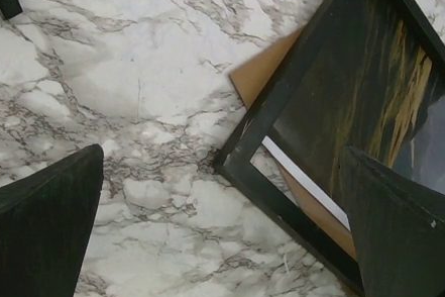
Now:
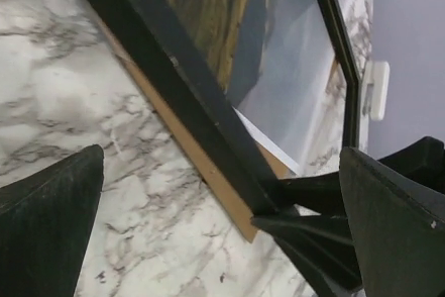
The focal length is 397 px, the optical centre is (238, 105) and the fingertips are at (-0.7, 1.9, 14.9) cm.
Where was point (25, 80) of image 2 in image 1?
[239, 214]
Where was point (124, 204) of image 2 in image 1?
out of view
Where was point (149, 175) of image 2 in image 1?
[306, 294]
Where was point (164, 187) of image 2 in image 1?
out of view
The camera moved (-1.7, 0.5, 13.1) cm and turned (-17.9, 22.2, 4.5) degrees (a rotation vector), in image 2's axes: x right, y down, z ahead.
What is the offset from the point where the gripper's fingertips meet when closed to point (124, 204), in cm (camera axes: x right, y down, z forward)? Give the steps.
Same point in image 1: out of view, so can't triangulate
Depth ~ 28.7 cm
Right of the camera = (x - centre x) * depth / focal length = (124 - 238) * 28.7 / 397 = -8.2 cm
Down from the camera = (y - centre y) * depth / focal length = (204 - 105) * 28.7 / 397 = 7.2 cm
Offset = (right, down, depth) - fingertips = (-8.2, 7.2, 28.7) - (-0.7, 1.9, 14.9) = (-7.5, 5.3, 13.8) cm
If I closed now, would that point be between the fingertips? no
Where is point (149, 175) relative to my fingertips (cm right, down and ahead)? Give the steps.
Same point in image 1: (306, 294)
Lens distortion: small, but there's too little parallax to triangulate reliably
Depth ~ 30.4 cm
Right of the camera = (x - centre x) * depth / focal length = (149 - 238) * 30.4 / 397 = -6.8 cm
Down from the camera = (y - centre y) * depth / focal length = (175 - 105) * 30.4 / 397 = 5.4 cm
Offset = (right, down, depth) - fingertips = (-6.8, 5.4, 30.4) - (-0.7, 1.9, 14.9) = (-6.1, 3.5, 15.5) cm
If I closed now, would that point be between the fingertips? no
